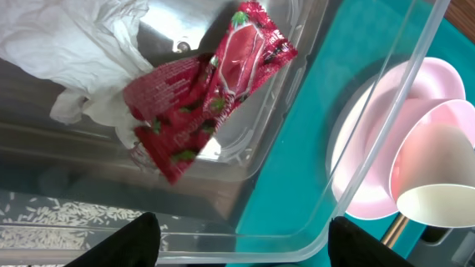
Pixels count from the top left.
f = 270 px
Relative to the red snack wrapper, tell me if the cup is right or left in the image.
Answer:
right
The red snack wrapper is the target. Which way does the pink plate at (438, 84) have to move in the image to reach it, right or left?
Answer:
left
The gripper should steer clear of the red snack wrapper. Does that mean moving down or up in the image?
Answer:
down
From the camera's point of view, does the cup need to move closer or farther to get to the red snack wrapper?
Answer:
closer
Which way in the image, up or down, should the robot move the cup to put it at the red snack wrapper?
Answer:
up
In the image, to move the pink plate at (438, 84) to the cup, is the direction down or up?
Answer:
down
